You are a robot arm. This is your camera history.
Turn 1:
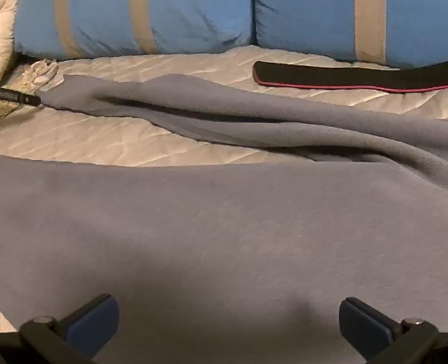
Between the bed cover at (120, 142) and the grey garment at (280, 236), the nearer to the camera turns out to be the grey garment.
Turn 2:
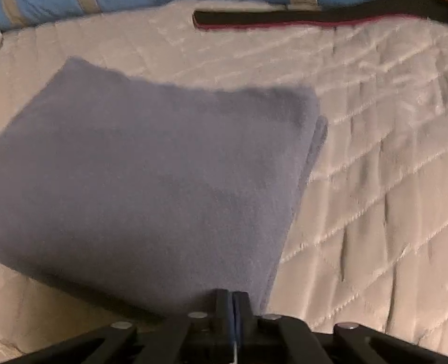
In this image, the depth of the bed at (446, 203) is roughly 0.204 m.
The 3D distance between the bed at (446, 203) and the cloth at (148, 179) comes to 0.198 m.
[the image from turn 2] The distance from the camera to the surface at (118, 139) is 0.247 m.
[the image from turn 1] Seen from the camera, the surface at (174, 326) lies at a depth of 0.189 m.
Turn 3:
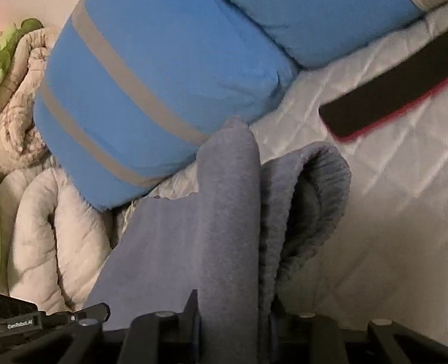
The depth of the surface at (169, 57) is 0.440 m.
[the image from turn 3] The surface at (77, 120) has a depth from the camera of 0.620 m.
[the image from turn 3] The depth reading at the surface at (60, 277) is 0.736 m.
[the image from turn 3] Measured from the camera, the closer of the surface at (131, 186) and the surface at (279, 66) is the surface at (279, 66).
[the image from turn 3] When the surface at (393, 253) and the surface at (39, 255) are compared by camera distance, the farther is the surface at (39, 255).
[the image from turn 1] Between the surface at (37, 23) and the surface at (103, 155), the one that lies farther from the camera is the surface at (37, 23).
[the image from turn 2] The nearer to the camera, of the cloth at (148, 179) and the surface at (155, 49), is the cloth at (148, 179).
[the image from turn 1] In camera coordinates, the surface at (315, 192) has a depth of 0.234 m.
